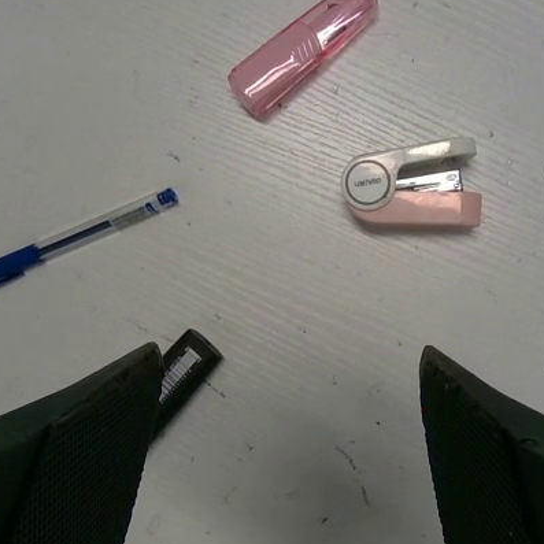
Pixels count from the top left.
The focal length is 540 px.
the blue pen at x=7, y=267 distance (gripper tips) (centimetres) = 22.1
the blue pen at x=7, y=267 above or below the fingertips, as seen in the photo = above
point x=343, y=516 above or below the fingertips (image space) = below
